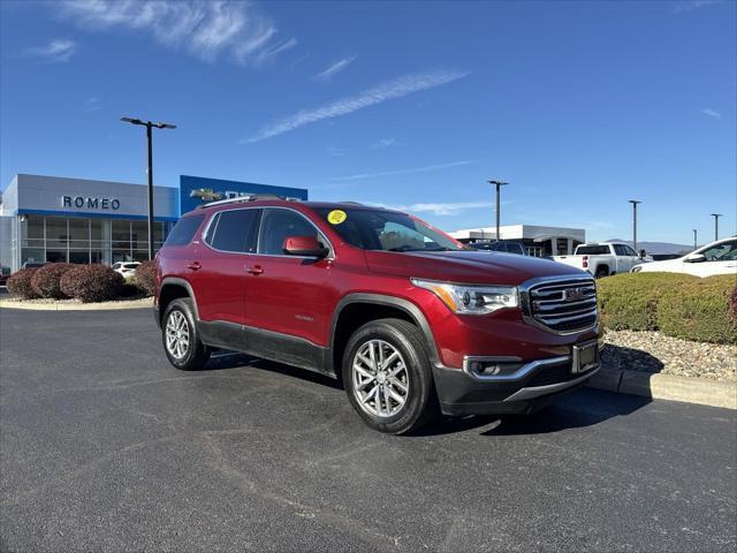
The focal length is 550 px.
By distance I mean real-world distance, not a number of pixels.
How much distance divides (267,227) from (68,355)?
14.4 ft

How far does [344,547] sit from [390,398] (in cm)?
156

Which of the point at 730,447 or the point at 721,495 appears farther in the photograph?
the point at 730,447

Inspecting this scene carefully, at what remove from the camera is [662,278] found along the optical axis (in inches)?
340

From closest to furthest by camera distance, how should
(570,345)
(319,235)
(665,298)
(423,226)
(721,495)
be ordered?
(721,495) → (570,345) → (319,235) → (423,226) → (665,298)

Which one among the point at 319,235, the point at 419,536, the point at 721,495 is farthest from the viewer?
the point at 319,235

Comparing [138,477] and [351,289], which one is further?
[351,289]

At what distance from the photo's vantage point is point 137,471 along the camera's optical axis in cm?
363

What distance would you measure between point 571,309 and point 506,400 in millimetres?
958

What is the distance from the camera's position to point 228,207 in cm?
614

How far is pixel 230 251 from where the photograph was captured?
578 centimetres

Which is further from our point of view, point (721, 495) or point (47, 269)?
point (47, 269)

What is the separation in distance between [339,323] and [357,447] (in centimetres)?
101

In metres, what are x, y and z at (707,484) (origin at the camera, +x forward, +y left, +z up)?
(3.50, -2.15, -1.32)

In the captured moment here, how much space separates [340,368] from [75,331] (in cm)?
800

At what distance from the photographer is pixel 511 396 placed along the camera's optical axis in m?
3.78

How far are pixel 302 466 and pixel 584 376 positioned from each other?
86.5 inches

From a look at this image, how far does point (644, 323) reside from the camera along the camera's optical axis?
7.93 metres

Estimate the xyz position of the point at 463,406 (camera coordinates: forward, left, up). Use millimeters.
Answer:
(3816, -657, -896)

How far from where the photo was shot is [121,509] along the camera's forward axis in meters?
3.11

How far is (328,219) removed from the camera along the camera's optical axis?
499 centimetres

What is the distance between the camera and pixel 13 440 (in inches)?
168

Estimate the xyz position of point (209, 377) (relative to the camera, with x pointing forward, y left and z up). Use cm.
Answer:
(625, 181, -114)
